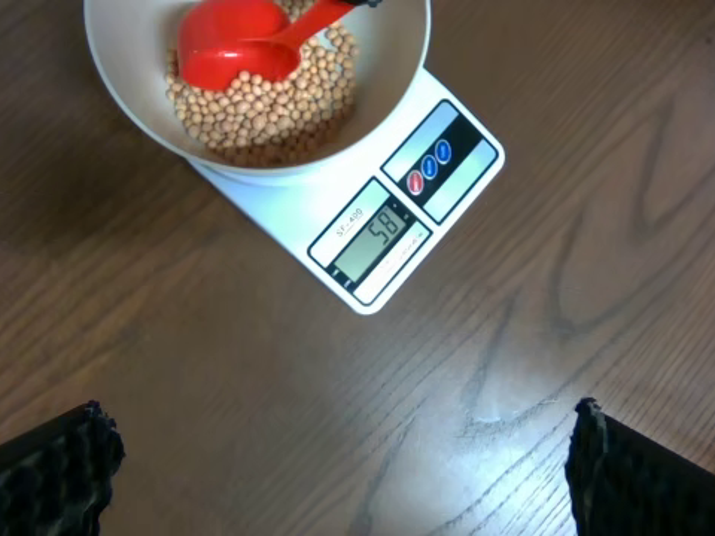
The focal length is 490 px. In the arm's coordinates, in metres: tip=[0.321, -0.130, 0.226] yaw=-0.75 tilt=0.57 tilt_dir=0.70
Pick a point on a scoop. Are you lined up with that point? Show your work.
Scoop: at (240, 36)
Spot straight below the gripper: (317, 356)
Error right in the image: about -0.042 m
Error up in the image: about 0.161 m
Image right, in the arm's axes = (cos(yaw), sin(yaw)) = (cos(-0.75), sin(-0.75)) = (0.732, -0.682)
Image up, in the arm's axes = (-sin(yaw), cos(yaw)) = (0.682, 0.732)
Move = error right * image right + error up * image up = -0.042 * (0.732, -0.682) + 0.161 * (0.682, 0.732) = (0.079, 0.146) m
Goal = tip + move = (0.321, -0.130) + (0.079, 0.146) = (0.400, 0.016) m
Distance to move = sqrt(0.079^2 + 0.146^2) = 0.166 m
Lined up (within 0.02 m)? 0.166 >= 0.02, so no
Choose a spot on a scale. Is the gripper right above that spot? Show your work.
Scale: at (359, 221)
Spot straight below the gripper: (317, 356)
Error right in the image: about 0.026 m
Error up in the image: about 0.088 m
Image right, in the arm's axes = (cos(yaw), sin(yaw)) = (cos(-0.75), sin(-0.75)) = (0.732, -0.682)
Image up, in the arm's axes = (-sin(yaw), cos(yaw)) = (0.682, 0.732)
Move = error right * image right + error up * image up = 0.026 * (0.732, -0.682) + 0.088 * (0.682, 0.732) = (0.079, 0.047) m
Goal = tip + move = (0.321, -0.130) + (0.079, 0.047) = (0.400, -0.083) m
Distance to move = sqrt(0.079^2 + 0.047^2) = 0.092 m
Lined up (within 0.02 m)? 0.092 >= 0.02, so no
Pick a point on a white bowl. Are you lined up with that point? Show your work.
White bowl: at (130, 24)
Spot straight below the gripper: (317, 356)
Error right in the image: about -0.103 m
Error up in the image: about 0.176 m
Image right, in the arm's axes = (cos(yaw), sin(yaw)) = (cos(-0.75), sin(-0.75)) = (0.732, -0.682)
Image up, in the arm's axes = (-sin(yaw), cos(yaw)) = (0.682, 0.732)
Move = error right * image right + error up * image up = -0.103 * (0.732, -0.682) + 0.176 * (0.682, 0.732) = (0.045, 0.199) m
Goal = tip + move = (0.321, -0.130) + (0.045, 0.199) = (0.366, 0.069) m
Distance to move = sqrt(0.045^2 + 0.199^2) = 0.204 m
Lined up (within 0.02 m)? 0.204 >= 0.02, so no
